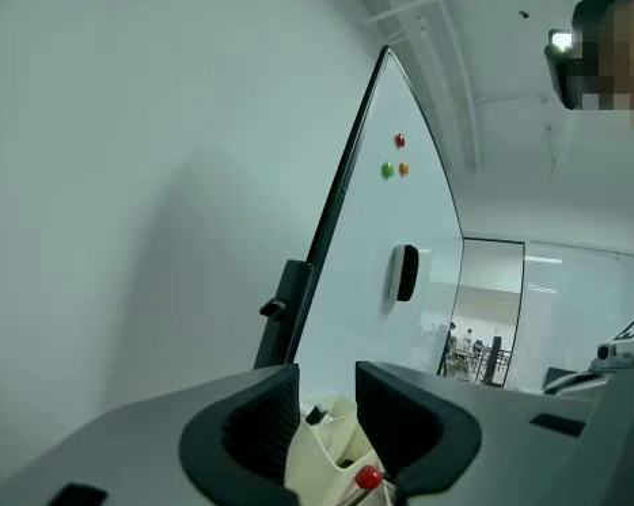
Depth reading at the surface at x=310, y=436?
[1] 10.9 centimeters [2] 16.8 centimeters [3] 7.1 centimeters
[2] 16.8 centimeters
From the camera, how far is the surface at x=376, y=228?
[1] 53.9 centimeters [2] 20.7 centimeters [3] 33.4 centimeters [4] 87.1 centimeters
[3] 33.4 centimeters
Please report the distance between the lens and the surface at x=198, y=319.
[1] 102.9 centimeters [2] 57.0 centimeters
[2] 57.0 centimeters
